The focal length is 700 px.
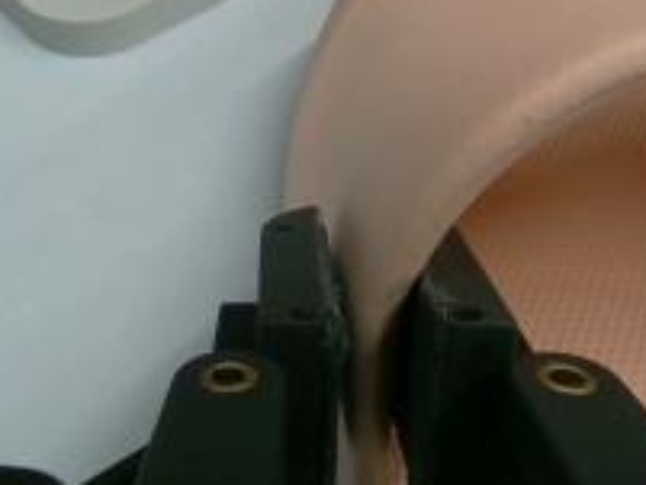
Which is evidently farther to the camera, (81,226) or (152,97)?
(152,97)

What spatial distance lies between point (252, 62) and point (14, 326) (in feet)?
0.311

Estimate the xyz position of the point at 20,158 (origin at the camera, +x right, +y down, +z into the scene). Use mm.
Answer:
(-74, -21, 168)

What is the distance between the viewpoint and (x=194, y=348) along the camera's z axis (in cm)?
14.4

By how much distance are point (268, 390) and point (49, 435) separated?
0.267 ft

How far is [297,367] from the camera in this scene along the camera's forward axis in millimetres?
76

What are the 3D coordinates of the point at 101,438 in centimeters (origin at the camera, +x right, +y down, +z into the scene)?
(-4.2, 3.7, 13.2)

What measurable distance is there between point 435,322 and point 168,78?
135 millimetres

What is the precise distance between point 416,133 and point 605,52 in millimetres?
23

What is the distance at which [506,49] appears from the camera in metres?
0.084

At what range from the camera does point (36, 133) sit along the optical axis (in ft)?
0.567

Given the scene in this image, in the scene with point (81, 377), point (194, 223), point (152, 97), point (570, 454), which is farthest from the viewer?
point (152, 97)

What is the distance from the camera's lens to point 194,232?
159 mm

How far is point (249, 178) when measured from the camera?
16.9cm

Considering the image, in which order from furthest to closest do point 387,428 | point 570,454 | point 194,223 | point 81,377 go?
point 194,223
point 81,377
point 387,428
point 570,454

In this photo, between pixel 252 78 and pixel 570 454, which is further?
pixel 252 78

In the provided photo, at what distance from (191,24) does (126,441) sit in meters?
0.122

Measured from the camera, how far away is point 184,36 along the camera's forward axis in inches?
7.75

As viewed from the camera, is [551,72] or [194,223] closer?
[551,72]

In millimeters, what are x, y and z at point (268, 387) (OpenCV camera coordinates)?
(-5, 14, 69)

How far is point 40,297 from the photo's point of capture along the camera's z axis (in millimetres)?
147

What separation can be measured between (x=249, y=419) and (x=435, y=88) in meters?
0.048

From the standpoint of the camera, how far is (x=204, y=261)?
0.509 ft
